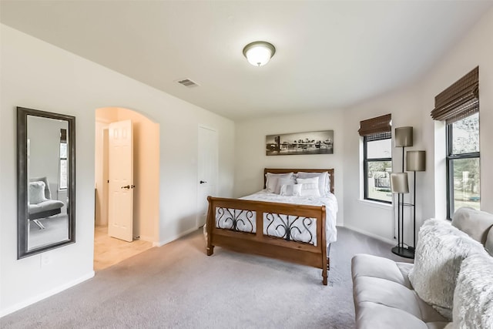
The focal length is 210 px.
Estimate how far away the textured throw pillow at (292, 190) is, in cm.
396.7
